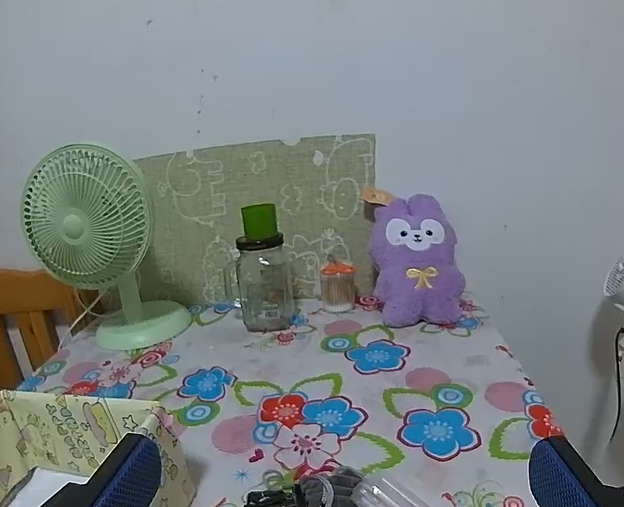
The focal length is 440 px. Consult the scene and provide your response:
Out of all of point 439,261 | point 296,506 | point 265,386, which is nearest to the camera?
point 296,506

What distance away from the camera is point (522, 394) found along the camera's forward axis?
1.426ft

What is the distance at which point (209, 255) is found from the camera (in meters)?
0.803

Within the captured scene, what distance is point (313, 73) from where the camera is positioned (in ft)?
2.333

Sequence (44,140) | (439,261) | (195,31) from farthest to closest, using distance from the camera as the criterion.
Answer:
(44,140) > (195,31) > (439,261)

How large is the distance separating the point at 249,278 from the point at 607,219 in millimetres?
675

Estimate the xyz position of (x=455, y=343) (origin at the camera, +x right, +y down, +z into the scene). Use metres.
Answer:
(0.197, 0.121, 0.574)

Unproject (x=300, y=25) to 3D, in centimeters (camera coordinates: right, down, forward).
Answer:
(-2.6, -39.4, 69.0)

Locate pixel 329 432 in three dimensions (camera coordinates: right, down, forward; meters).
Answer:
(0.016, 0.176, 0.413)

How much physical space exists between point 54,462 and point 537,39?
931mm

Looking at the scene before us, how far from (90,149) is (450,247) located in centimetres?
55.2

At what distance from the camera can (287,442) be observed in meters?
0.403

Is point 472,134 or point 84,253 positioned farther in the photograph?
point 472,134

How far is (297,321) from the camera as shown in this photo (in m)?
0.701

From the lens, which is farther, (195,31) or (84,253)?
(195,31)

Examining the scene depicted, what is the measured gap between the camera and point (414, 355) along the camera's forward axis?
21.65 inches

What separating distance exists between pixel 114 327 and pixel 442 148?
0.635 m

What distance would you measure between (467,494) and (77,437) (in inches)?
13.42

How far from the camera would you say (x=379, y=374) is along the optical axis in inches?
20.20

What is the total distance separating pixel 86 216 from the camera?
0.555m

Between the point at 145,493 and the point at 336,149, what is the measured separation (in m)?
0.695

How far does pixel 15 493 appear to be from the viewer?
0.311 m

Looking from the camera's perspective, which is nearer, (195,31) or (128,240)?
(128,240)
